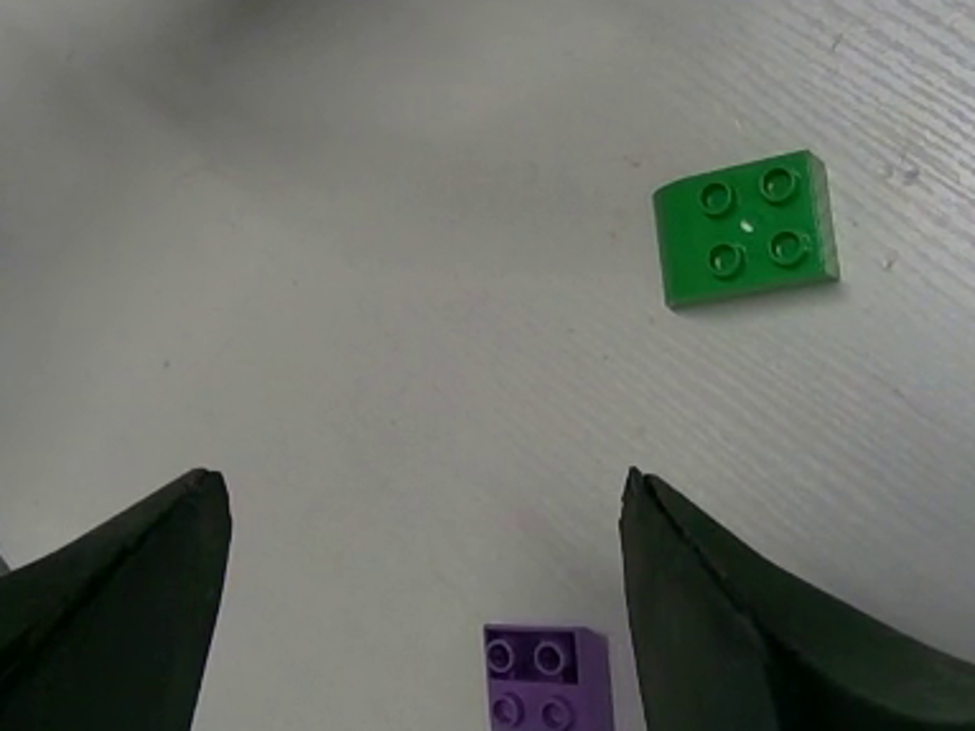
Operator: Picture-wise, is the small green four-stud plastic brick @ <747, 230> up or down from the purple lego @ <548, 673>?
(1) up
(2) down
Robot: (1)
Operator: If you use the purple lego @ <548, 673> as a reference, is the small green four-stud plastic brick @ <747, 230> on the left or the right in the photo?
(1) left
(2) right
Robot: (2)
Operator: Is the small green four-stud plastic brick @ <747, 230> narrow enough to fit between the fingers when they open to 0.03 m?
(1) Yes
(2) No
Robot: (2)
